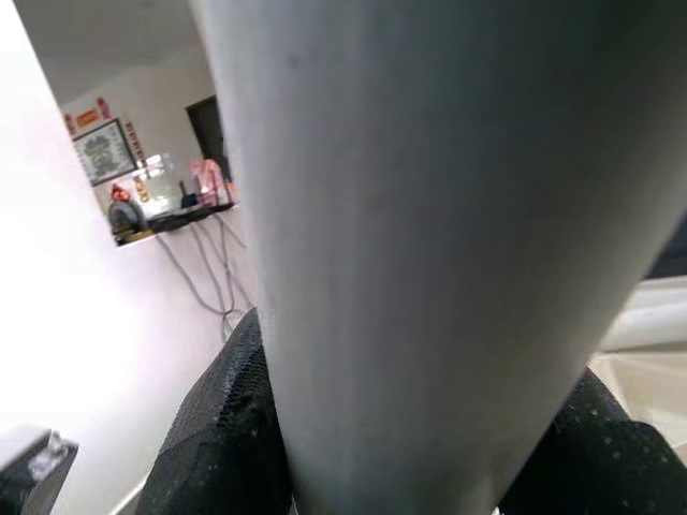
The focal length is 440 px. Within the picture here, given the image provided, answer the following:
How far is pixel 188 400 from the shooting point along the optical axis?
66 mm

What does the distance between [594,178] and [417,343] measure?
1.06 inches

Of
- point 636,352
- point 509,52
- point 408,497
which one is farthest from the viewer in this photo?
point 636,352

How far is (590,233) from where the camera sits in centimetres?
4.8

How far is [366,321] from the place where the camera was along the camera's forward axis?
0.06 meters

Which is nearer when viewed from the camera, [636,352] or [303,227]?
[303,227]

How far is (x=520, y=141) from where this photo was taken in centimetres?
4.3

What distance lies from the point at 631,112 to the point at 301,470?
6.0 centimetres

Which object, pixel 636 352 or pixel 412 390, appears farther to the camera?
pixel 636 352

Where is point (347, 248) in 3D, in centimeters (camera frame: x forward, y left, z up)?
(5.1, 0.0, 0.1)

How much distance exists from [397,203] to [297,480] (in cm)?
4.6

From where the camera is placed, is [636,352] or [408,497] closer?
[408,497]

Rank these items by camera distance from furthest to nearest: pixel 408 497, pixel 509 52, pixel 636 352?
pixel 636 352 > pixel 408 497 > pixel 509 52

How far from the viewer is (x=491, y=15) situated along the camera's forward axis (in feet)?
0.12

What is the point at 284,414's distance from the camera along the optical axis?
0.06 meters

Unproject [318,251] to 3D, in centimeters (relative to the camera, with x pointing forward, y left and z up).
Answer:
(5.3, 0.3, 0.1)

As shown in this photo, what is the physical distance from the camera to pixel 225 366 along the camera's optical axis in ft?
0.22

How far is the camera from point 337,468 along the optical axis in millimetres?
60

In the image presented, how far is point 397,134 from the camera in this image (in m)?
0.04

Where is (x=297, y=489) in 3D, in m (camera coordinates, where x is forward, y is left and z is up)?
(0.069, 0.007, -0.036)
